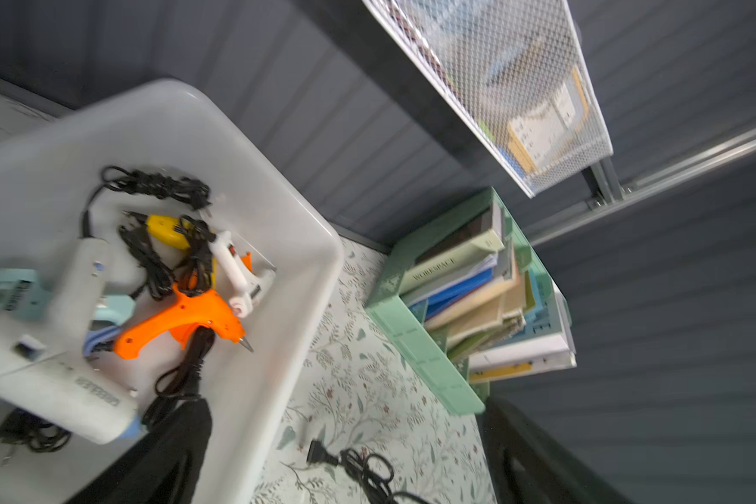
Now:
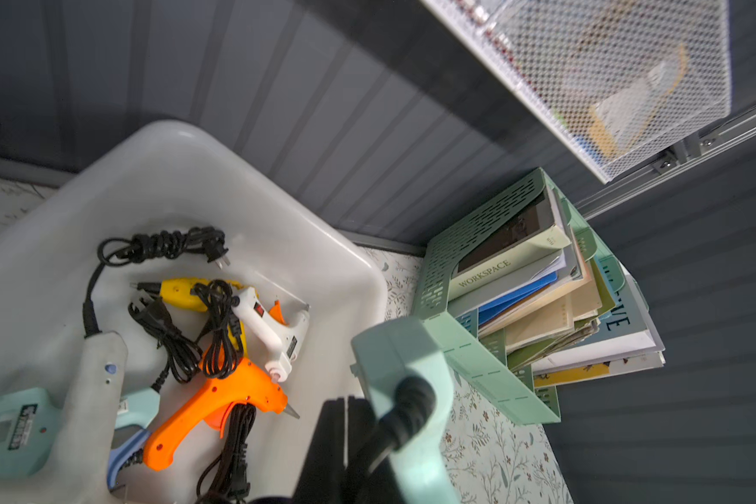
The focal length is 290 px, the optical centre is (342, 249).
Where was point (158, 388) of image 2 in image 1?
[134, 297]
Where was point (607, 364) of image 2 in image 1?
[530, 363]
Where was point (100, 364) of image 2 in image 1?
[90, 259]
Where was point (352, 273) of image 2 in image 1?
[316, 241]
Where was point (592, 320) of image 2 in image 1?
[518, 318]
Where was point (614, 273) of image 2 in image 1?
[546, 289]
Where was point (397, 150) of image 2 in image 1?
[370, 148]
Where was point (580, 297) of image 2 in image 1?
[510, 298]
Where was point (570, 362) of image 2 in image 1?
[501, 360]
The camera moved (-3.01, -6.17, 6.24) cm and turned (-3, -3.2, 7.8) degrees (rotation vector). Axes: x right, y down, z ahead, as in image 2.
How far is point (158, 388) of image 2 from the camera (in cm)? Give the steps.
In image 1: (134, 297)
Lens distortion: small, but non-square pixels can throw off triangulation
Depth ≈ 28.4 cm
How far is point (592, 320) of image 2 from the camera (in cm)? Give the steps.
In image 1: (518, 318)
Lens distortion: small
Without the rotation = (518, 318) rotated by (3, 3.2, -7.8) degrees = (546, 278)
Shift in x = 546 - 592 = -46 px
Pixels from centre = 546 - 342 = 204 px
Depth = (focal length * move right - pixels from centre * move ahead) / shift = (290 * (-3.01) - 204 * 6.24) / (-46) = (-872.9 - 1272.96) / (-46) = -2145.86 / (-46) = 46.6 cm
